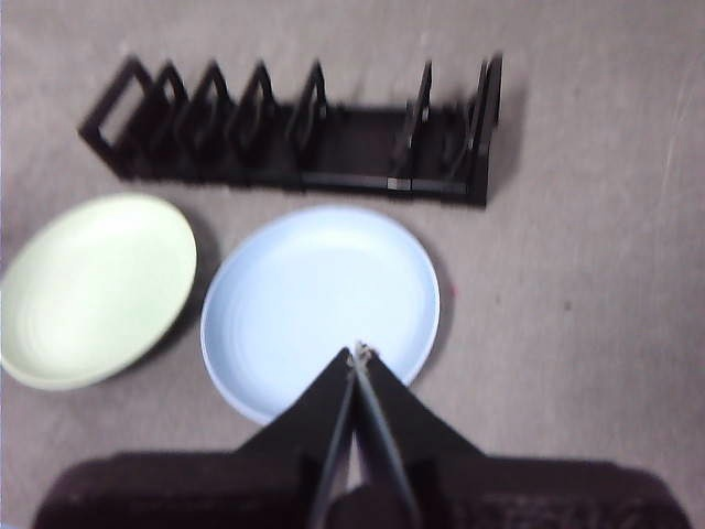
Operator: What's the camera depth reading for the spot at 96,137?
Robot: 507 mm
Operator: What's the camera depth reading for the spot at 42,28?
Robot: 752 mm
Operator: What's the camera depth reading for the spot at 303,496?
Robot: 61 mm
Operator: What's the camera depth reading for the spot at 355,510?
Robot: 74 mm
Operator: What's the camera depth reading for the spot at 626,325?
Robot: 376 mm
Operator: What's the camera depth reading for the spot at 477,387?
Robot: 373 mm
